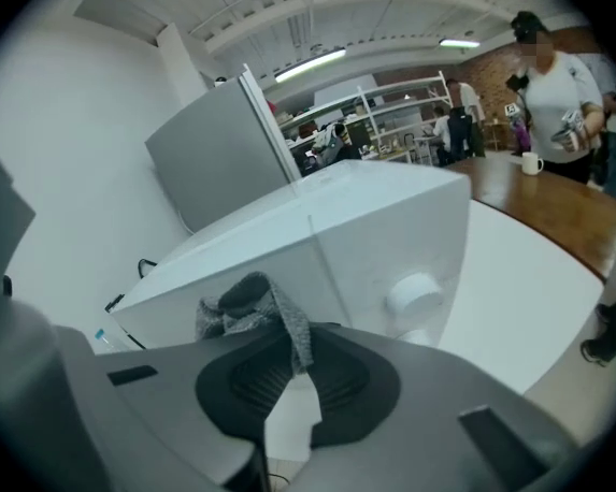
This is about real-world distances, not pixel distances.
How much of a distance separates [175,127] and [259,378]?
0.861 metres

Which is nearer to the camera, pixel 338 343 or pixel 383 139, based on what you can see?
pixel 338 343

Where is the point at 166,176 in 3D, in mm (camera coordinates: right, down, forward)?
(-623, -306, 541)

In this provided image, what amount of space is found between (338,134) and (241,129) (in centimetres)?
108.1

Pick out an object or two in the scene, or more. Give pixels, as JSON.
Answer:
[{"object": "cloth", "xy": [246, 300]}, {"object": "round knob", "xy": [418, 291]}]

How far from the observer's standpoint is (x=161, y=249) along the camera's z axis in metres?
0.562

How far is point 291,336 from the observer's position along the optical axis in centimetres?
9.3

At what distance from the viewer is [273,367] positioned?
0.083 m

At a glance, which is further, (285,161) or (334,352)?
(285,161)

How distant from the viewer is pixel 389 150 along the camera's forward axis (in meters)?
2.096

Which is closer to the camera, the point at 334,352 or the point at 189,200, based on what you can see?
the point at 334,352

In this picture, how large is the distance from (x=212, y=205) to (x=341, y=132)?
1301 millimetres

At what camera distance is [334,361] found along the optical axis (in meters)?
0.077

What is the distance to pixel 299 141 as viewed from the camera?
298.1cm

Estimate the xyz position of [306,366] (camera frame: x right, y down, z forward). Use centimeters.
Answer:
(0.0, 8.6, 10.0)

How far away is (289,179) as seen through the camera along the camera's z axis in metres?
0.632

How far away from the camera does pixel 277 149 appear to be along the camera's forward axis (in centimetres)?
57.2

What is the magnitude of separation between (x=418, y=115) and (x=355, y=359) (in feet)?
13.359
